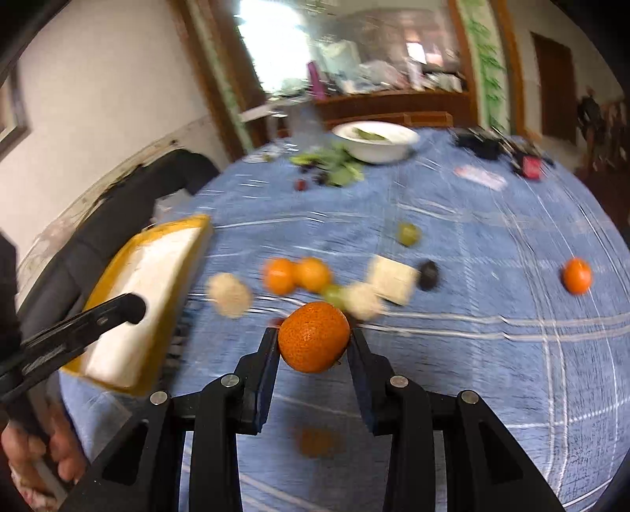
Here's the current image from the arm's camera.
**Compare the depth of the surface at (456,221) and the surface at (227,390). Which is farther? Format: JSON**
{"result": "surface at (456,221)"}

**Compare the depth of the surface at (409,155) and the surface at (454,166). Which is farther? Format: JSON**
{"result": "surface at (409,155)"}

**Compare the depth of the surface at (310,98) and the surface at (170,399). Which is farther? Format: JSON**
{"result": "surface at (310,98)"}

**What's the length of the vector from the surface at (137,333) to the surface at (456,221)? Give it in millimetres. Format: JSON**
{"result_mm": 423}

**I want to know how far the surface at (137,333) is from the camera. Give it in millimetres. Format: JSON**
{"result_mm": 251}

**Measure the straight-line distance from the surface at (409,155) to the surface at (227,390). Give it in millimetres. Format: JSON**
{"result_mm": 479}

